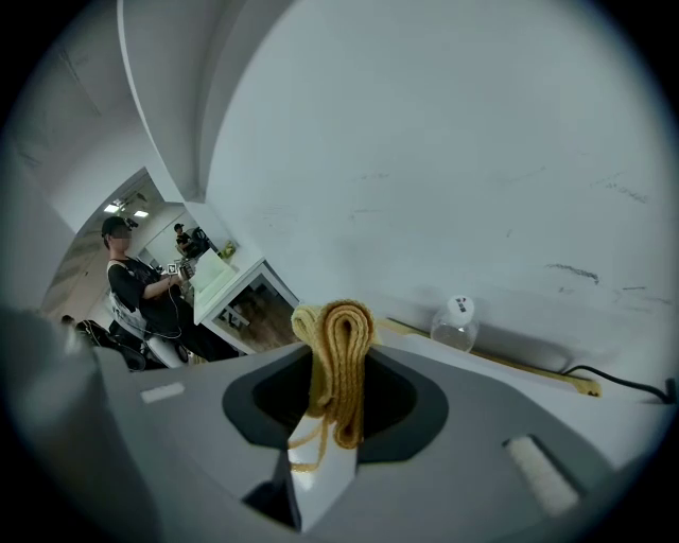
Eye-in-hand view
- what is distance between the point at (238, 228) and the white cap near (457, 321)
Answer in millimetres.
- 1185 mm
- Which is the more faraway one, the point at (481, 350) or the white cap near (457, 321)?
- The point at (481, 350)
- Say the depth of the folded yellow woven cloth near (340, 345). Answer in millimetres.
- 83 mm
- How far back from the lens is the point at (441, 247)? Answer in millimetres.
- 189 mm
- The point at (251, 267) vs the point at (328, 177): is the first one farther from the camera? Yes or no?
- Yes
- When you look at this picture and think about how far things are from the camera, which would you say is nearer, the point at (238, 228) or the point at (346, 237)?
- The point at (346, 237)
